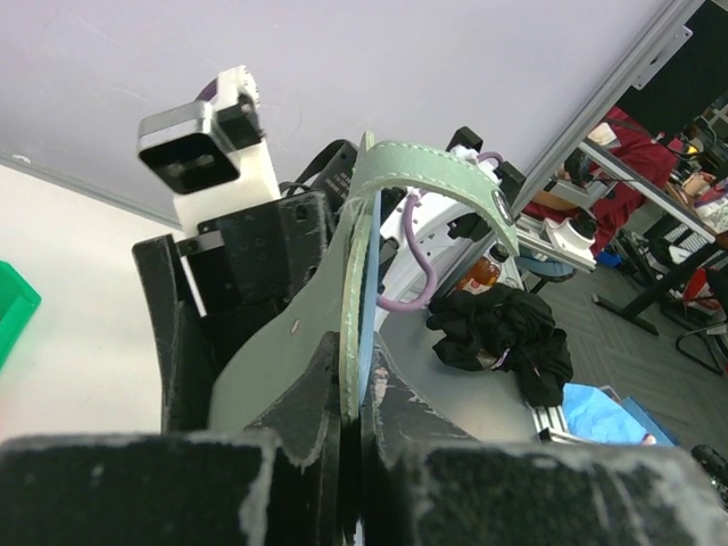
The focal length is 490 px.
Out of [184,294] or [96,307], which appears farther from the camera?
[96,307]

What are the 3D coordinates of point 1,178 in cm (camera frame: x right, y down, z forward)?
(-56.5, -14.8, 75.5)

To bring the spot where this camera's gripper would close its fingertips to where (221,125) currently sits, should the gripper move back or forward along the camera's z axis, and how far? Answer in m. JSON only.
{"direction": "forward", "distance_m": 0.099}

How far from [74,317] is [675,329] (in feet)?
13.477

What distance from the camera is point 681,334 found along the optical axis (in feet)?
11.853

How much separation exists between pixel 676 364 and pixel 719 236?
3.031 feet

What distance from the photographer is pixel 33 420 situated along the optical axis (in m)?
0.546

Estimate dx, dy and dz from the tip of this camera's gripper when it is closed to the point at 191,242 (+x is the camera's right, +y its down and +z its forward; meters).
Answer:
(-0.093, -0.036, 0.126)

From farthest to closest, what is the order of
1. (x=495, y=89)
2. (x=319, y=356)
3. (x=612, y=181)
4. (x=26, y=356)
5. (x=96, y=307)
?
(x=612, y=181), (x=495, y=89), (x=96, y=307), (x=26, y=356), (x=319, y=356)

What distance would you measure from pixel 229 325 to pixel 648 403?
310.6 cm

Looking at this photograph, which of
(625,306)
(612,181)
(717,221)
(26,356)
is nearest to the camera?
(26,356)

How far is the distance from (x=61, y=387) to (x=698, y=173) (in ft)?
12.354

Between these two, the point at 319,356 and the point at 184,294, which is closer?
the point at 319,356

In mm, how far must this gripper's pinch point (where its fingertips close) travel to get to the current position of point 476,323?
850

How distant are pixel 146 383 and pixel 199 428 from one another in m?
0.458

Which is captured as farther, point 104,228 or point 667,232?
point 667,232

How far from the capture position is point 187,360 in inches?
9.44

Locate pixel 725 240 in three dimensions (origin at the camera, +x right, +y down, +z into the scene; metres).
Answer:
(2.132, -0.191, 2.901)

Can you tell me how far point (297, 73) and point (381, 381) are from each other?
745mm

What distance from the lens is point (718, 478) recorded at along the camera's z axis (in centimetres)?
90.6

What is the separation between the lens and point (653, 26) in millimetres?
720

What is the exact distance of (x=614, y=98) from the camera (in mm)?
775

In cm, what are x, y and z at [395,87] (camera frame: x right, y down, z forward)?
(4.9, -29.2, 77.4)

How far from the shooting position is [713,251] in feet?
11.088

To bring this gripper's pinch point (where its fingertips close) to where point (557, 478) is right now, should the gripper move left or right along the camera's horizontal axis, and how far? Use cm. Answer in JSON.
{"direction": "right", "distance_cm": 1.6}

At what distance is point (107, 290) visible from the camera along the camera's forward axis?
0.705m

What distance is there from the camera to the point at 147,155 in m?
0.246
